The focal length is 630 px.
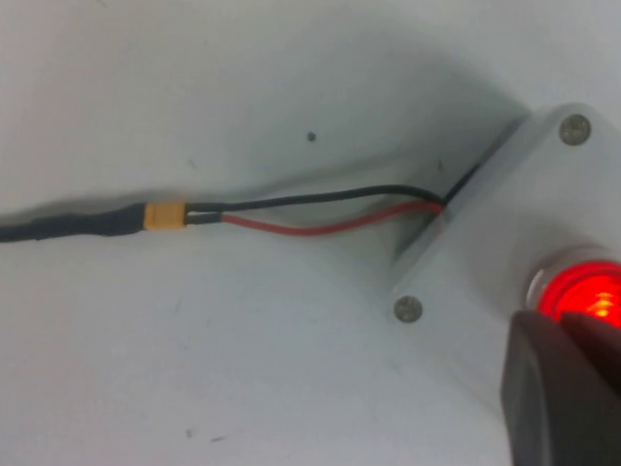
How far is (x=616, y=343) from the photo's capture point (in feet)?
0.30

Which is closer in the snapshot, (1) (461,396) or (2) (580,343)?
(2) (580,343)

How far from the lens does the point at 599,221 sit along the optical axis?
0.16 metres

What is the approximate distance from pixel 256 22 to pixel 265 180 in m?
0.06

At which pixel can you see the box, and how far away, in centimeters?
[506,246], 16.1 centimeters

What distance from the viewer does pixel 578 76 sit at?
0.728 feet

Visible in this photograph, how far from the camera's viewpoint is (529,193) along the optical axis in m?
0.16

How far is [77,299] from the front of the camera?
10.28 inches

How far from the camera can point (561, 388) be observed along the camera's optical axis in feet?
0.23

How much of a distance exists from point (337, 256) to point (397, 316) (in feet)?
0.24

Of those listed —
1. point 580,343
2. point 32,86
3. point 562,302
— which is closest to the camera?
point 580,343

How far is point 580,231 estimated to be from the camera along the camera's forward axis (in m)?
0.16

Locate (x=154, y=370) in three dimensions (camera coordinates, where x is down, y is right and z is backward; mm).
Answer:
(57, -64, -258)

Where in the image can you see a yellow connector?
(165, 215)

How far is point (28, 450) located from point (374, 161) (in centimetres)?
19.1

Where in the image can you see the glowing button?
(599, 293)

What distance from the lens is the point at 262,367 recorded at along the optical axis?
25.0cm

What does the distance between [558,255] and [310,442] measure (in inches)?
5.34

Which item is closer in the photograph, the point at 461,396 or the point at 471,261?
the point at 471,261

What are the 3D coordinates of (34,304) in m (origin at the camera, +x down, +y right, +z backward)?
(0.030, -0.115, -0.264)
